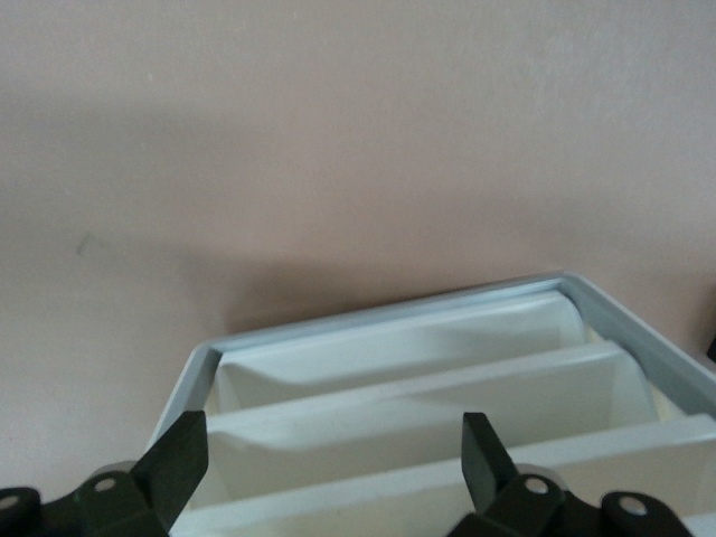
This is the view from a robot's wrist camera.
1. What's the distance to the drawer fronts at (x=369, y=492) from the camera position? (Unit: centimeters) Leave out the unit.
18.7
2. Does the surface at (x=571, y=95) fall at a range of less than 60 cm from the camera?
yep
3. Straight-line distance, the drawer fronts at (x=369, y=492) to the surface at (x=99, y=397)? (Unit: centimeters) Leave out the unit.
27.6
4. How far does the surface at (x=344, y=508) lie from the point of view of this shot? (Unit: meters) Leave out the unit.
0.185
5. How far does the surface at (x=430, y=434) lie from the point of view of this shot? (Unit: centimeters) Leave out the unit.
27.0
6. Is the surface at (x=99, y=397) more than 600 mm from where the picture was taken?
nope
